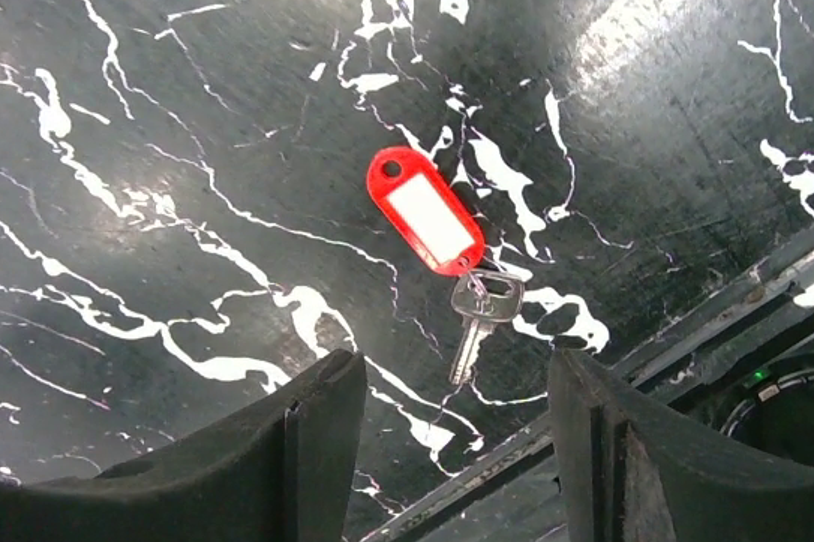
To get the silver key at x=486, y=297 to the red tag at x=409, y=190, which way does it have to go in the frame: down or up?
up
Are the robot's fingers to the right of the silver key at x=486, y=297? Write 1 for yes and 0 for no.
0
